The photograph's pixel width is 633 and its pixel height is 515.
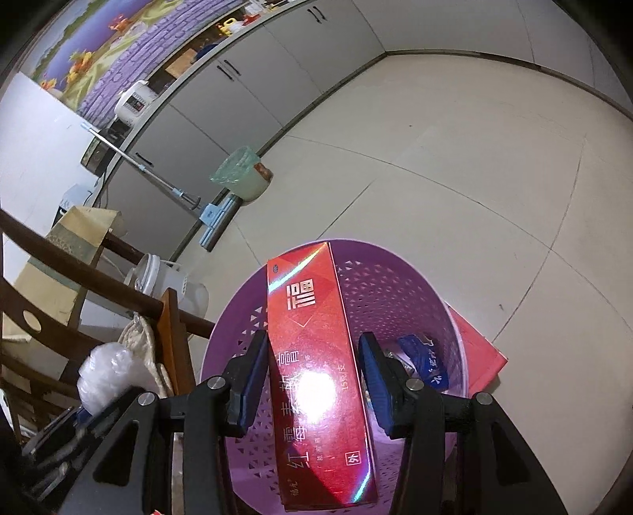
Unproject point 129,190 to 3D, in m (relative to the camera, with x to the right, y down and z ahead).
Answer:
(-1.094, -0.498, 1.087)

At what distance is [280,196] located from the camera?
42.55 inches

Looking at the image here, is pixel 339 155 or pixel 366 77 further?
pixel 366 77

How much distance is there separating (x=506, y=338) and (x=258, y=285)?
1.655 ft

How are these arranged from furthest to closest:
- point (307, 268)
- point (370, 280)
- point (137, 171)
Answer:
1. point (137, 171)
2. point (370, 280)
3. point (307, 268)

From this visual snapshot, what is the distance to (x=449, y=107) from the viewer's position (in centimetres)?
73.4

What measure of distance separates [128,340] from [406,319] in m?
0.437

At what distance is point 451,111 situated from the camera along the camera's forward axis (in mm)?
718

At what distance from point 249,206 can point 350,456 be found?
4.107 ft

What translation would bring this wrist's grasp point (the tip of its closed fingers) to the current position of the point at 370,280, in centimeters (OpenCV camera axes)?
(5.1, -3.1, 8.1)

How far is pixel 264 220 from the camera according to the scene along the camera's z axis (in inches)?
41.95

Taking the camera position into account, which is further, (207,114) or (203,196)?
(203,196)

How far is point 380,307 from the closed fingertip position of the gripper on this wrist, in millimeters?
129

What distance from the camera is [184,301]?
93.4cm

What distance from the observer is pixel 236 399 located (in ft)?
0.233

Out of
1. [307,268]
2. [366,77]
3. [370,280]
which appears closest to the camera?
[307,268]

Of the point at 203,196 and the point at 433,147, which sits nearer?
the point at 433,147

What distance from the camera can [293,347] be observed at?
0.352 ft

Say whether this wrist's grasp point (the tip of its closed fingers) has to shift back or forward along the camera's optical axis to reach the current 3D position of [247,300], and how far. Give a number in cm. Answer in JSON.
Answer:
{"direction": "forward", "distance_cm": 9.6}

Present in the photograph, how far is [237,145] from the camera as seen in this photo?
1.313 metres

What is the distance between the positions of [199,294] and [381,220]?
837mm

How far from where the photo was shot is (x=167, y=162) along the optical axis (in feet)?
3.726

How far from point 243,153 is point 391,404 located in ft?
4.406

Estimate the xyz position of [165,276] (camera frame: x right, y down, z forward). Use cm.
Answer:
(-60.6, 1.1, 87.9)

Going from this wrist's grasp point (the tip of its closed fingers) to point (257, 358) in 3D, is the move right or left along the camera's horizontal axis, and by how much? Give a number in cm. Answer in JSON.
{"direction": "left", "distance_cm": 2.4}

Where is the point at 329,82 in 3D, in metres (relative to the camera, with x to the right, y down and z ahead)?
(0.120, -1.331, 1.314)

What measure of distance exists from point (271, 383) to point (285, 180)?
114.6 centimetres
